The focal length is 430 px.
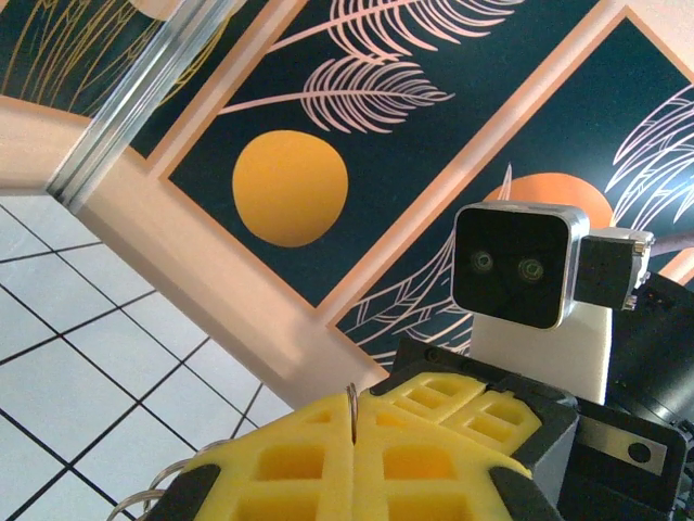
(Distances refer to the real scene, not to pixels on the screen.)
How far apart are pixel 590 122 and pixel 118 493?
28.27 inches

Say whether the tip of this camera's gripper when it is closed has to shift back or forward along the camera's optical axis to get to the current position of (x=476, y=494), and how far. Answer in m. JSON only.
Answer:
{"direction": "back", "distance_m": 0.036}

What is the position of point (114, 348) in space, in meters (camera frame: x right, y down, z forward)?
(-0.246, 0.092, 0.455)

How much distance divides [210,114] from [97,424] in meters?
0.457

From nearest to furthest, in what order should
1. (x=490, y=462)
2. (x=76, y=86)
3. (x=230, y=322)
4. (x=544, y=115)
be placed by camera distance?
1. (x=490, y=462)
2. (x=76, y=86)
3. (x=544, y=115)
4. (x=230, y=322)

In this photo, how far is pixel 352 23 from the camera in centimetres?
61.2

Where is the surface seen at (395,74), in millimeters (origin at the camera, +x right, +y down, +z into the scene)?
(73, -274, 621)

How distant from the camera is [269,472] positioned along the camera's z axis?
0.237 ft

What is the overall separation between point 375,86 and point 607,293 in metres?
0.554

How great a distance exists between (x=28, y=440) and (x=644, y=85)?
819 millimetres

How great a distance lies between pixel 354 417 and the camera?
80 millimetres

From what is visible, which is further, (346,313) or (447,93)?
(346,313)

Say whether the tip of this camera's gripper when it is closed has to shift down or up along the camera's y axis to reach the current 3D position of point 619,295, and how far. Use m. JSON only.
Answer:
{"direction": "up", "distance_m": 0.023}

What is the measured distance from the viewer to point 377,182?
2.134 ft

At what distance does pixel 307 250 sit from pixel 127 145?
0.320 metres

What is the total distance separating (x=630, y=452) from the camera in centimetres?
13.7

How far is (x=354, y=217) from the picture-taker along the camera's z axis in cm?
66.1

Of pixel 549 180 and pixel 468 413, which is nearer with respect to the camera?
pixel 468 413

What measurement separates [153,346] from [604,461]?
1.578 ft

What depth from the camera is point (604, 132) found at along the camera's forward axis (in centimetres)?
61.9

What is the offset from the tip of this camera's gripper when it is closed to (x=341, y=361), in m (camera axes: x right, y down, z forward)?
(-0.008, 0.127, 0.607)

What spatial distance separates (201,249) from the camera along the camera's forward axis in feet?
2.229

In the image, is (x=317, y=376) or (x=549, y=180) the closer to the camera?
(x=549, y=180)

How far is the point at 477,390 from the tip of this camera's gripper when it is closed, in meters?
0.058

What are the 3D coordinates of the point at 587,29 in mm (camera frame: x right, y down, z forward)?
(341, -327, 597)

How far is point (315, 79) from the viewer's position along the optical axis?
0.629 m

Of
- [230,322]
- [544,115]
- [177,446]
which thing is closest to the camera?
[177,446]
